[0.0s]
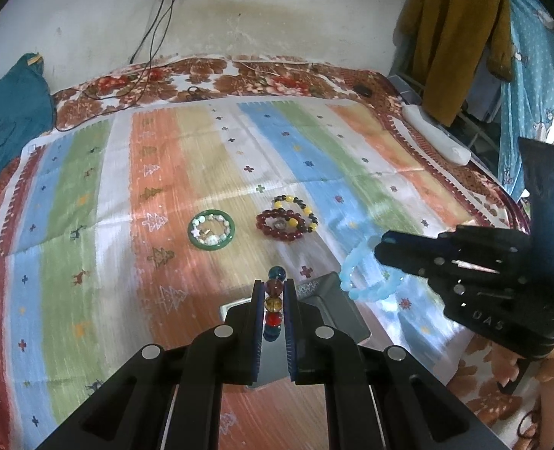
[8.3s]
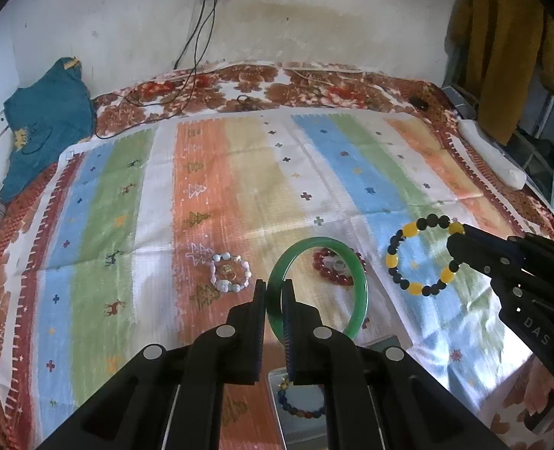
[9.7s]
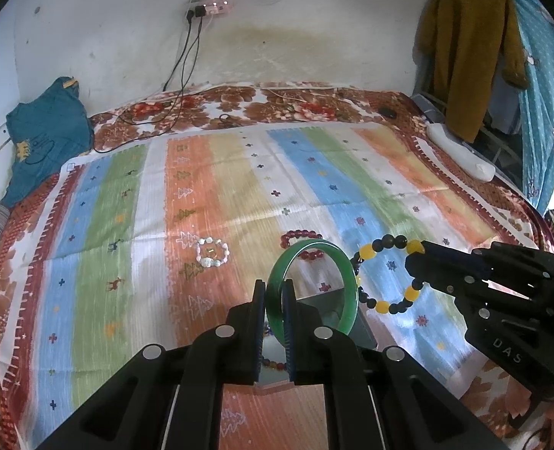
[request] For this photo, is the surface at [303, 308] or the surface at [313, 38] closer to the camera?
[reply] The surface at [303, 308].
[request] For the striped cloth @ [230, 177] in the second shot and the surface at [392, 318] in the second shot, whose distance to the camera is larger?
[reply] The striped cloth @ [230, 177] in the second shot.
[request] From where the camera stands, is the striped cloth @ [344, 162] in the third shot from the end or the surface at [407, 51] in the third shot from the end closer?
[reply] The striped cloth @ [344, 162] in the third shot from the end.
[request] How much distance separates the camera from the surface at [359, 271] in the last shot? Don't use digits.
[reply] Thirty-seven centimetres.
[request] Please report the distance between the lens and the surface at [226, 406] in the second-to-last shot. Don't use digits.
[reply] Twenty centimetres.
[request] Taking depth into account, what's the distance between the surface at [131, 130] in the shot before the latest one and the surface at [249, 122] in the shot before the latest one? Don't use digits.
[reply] Thirty-five centimetres.
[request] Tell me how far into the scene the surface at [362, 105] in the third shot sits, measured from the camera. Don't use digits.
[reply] Ninety-five centimetres.
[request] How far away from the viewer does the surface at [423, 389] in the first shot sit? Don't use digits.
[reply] Four centimetres.
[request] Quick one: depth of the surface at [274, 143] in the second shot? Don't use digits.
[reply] Fifty-two centimetres.
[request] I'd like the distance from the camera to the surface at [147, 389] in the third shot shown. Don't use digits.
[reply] Five centimetres.
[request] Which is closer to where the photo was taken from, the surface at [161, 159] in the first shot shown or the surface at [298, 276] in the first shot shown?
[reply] The surface at [298, 276] in the first shot shown.
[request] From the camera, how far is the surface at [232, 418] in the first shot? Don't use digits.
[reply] Nineteen centimetres.
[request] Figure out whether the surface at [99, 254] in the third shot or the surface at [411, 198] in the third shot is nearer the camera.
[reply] The surface at [99, 254] in the third shot.
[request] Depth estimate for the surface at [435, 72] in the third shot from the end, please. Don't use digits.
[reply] Seventy-four centimetres.
